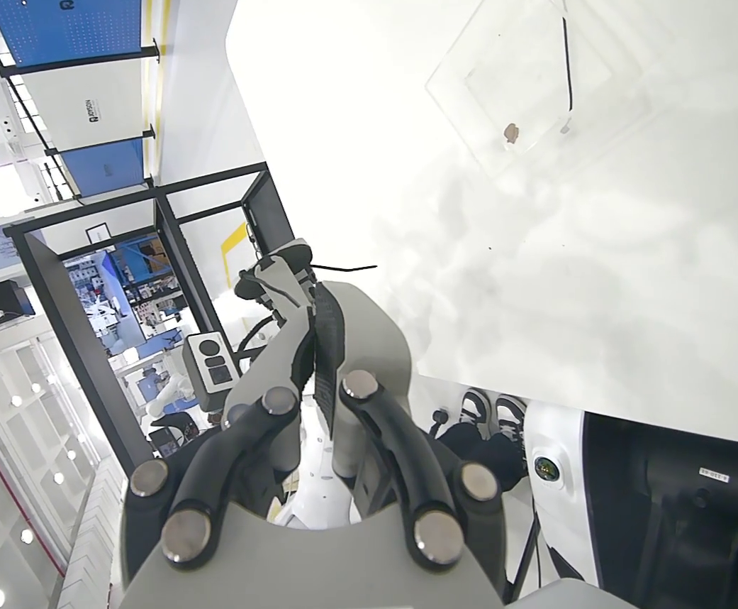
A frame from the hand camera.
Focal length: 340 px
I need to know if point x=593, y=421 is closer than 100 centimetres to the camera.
Yep
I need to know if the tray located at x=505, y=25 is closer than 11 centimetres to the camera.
Nope
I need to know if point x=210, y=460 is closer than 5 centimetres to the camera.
Nope
